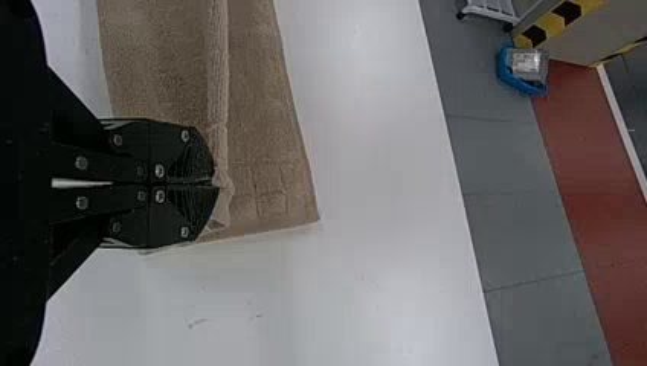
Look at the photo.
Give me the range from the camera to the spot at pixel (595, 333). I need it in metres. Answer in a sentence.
The camera is separated from the spot at pixel (595, 333) by 1.613 metres.
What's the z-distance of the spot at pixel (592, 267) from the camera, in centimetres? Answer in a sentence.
The estimated depth of the spot at pixel (592, 267) from the camera is 174.7 centimetres.
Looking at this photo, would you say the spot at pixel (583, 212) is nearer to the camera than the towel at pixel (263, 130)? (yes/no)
no
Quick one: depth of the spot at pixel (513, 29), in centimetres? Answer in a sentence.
Looking through the camera, the spot at pixel (513, 29) is about 202.8 centimetres away.
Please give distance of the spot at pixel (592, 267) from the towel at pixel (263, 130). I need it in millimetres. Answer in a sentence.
Taking depth into account, the spot at pixel (592, 267) and the towel at pixel (263, 130) are 2100 millimetres apart.
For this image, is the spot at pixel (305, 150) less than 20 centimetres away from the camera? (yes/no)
no
